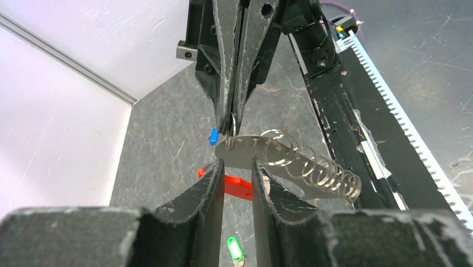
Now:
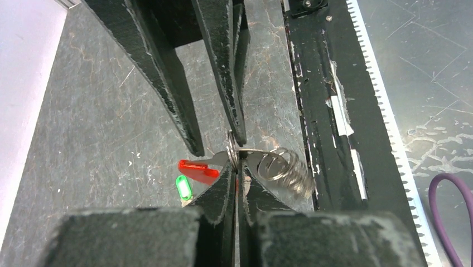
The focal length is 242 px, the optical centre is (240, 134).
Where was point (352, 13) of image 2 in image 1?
[364, 65]
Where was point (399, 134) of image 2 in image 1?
[442, 170]
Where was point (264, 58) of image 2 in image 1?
[292, 117]
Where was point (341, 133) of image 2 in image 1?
[378, 177]
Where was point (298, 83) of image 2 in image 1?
[327, 135]
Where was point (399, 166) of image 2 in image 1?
[451, 203]
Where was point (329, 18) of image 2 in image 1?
[344, 73]
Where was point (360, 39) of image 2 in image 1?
[377, 85]
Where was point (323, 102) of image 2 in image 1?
[355, 149]
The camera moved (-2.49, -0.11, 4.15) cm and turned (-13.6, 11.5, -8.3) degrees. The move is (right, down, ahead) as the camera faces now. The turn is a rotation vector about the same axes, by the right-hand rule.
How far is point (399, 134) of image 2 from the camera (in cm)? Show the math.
Same point in image 1: (442, 170)
Lens distortion: small
Without the rotation = (442, 170) rotated by (13.6, -11.5, 8.3) degrees = (366, 133)
Parallax in x = 366 - 399 = -33 px
Pixels from centre = 366 - 240 = 126 px
Depth = (focal length * move right - pixels from centre * move ahead) / parallax = (242 * (-2.49) - 126 * 4.15) / (-33) = (-602.58 - 522.9) / (-33) = -1125.48 / (-33) = 34.1 cm
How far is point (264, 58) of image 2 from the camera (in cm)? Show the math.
Same point in image 1: (292, 117)
Lens distortion: small
Without the rotation = (292, 117) rotated by (13.6, -11.5, 8.3) degrees = (250, 63)
Parallax in x = 250 - 264 = -14 px
Pixels from centre = 250 - 240 = 10 px
Depth = (focal length * move right - pixels from centre * move ahead) / parallax = (242 * (-2.49) - 10 * 4.15) / (-14) = (-602.58 - 41.5) / (-14) = -644.08 / (-14) = 46.0 cm
